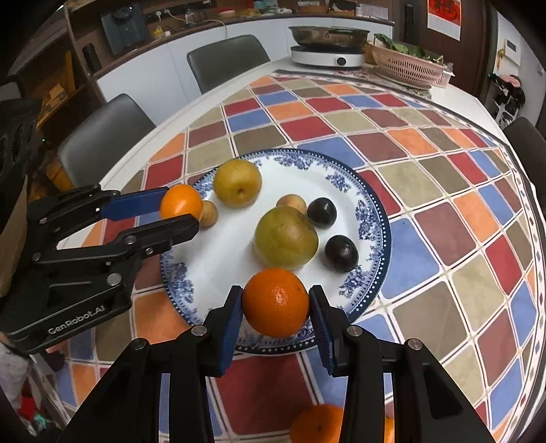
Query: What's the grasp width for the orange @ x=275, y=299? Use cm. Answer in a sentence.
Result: The span of the orange @ x=275, y=299 from edge to edge is 3.6 centimetres.
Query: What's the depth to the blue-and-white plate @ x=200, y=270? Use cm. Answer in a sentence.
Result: Seen from the camera, the blue-and-white plate @ x=200, y=270 lies at a depth of 18.0 centimetres.
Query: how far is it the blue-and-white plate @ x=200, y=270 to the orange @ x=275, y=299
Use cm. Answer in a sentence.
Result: A straight line from the blue-and-white plate @ x=200, y=270 to the orange @ x=275, y=299 would be 10.4 centimetres long.
